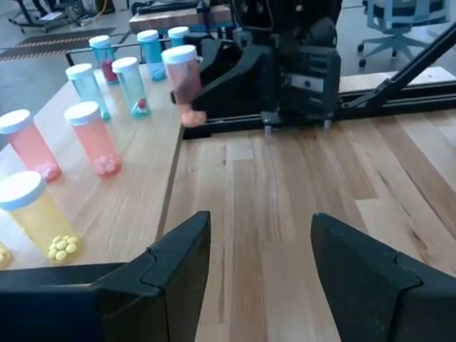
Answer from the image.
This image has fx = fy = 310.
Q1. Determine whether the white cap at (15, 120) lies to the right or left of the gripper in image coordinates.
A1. Left.

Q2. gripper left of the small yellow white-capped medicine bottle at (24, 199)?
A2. No.

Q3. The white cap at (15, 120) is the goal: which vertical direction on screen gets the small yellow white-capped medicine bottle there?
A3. Up.

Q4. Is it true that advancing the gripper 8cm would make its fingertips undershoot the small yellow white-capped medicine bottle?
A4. No.

